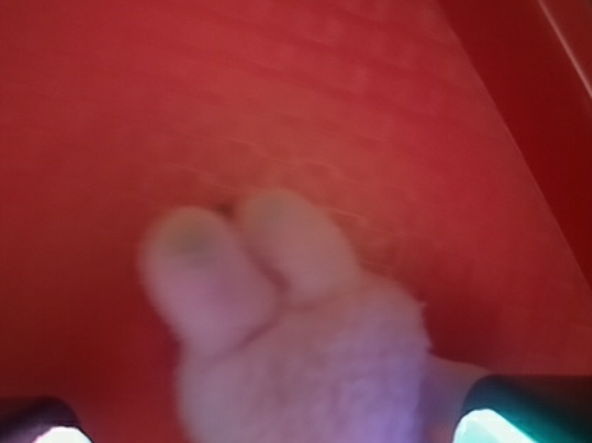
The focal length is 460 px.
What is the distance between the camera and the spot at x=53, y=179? The depth is 0.104 metres.
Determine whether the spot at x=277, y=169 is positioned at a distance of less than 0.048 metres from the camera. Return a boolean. false
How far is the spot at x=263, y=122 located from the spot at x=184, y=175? ~0.023 metres
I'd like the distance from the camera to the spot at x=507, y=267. Depth: 0.119 metres.
